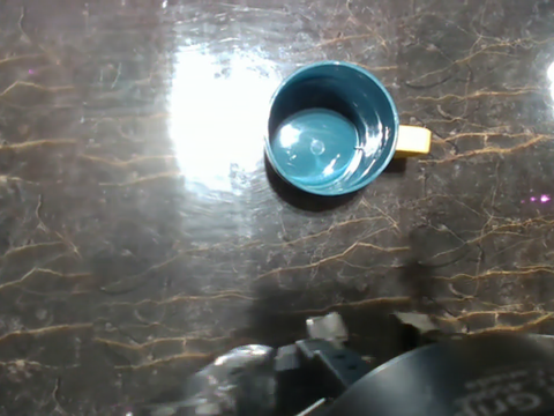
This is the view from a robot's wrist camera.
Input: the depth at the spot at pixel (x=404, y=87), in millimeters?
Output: Around 425 mm
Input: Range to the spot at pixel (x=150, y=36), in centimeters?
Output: Around 41.5 cm
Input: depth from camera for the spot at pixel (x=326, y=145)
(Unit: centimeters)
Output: Around 42.0 cm
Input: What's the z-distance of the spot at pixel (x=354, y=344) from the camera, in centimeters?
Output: Around 43.0 cm
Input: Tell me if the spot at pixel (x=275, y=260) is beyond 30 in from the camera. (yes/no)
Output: No
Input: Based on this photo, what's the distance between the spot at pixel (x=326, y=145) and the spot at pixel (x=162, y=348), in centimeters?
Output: Around 21.0 cm
